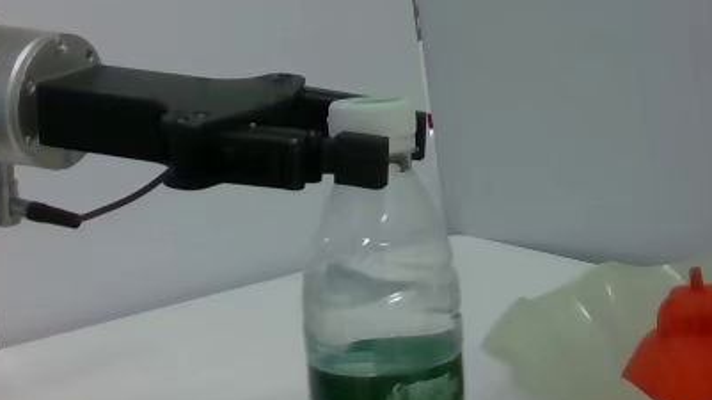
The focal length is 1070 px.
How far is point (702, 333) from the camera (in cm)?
45.3
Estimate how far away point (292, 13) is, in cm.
92.3
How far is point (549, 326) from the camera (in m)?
0.55
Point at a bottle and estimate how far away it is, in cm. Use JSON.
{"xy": [379, 281], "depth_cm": 38.8}
